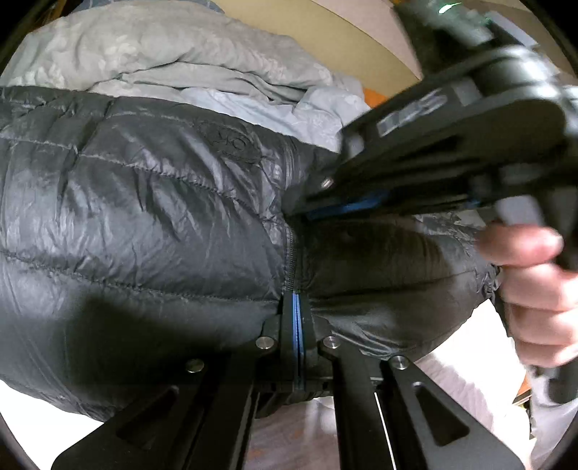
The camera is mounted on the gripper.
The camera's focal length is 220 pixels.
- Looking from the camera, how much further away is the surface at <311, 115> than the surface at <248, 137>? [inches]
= 10.7
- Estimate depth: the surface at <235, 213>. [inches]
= 4.9
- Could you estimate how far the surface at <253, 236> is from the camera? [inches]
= 4.9
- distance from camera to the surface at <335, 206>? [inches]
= 4.6
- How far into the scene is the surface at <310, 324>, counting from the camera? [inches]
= 3.7
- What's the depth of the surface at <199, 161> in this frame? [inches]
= 4.9
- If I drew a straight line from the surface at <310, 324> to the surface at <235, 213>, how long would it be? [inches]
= 2.9
